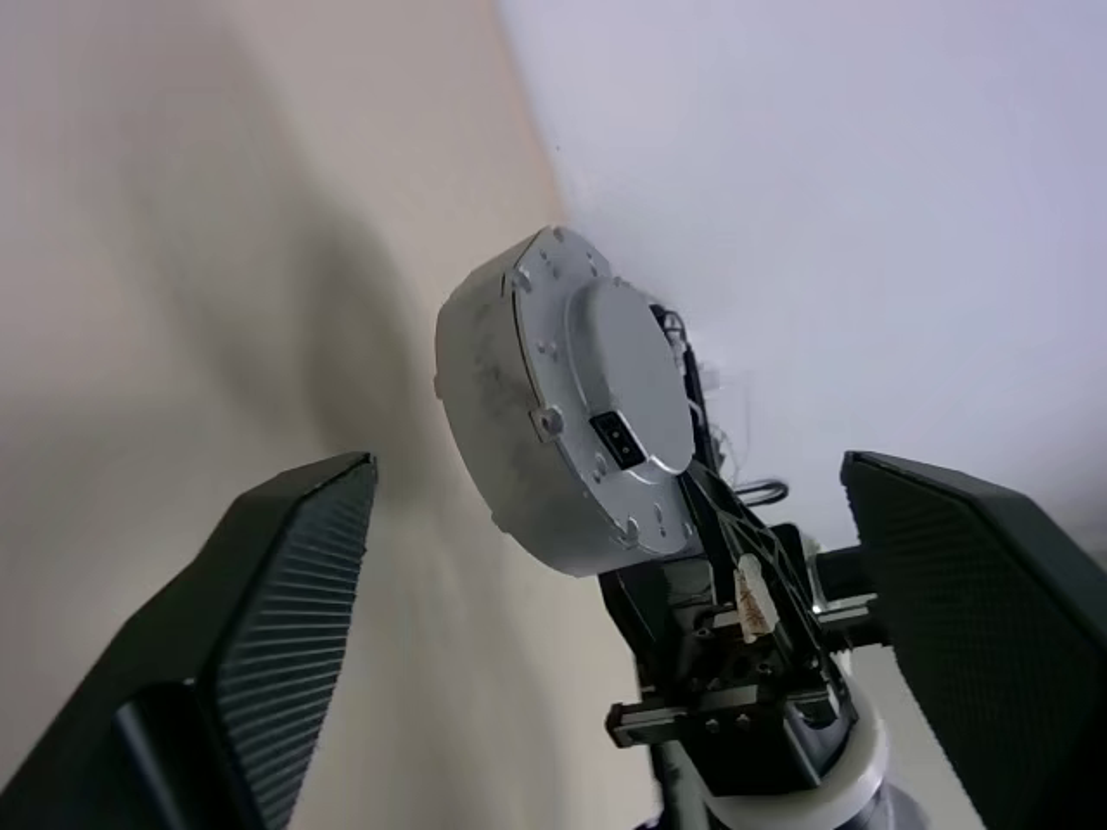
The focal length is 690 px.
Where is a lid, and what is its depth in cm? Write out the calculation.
Pixel: (637, 372)
Endpoints: (593, 281), (664, 470)
Size in the image = √((664 − 593)² + (470 − 281)²) = 202 px
Physical size ≈ 4.7 cm
Depth = focal length × physical size ÷ size in the image = 690 × 4.7 ÷ 202 = 16.1 cm
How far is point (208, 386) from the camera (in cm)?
15.1
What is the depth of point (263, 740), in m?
0.06
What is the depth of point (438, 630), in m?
0.23
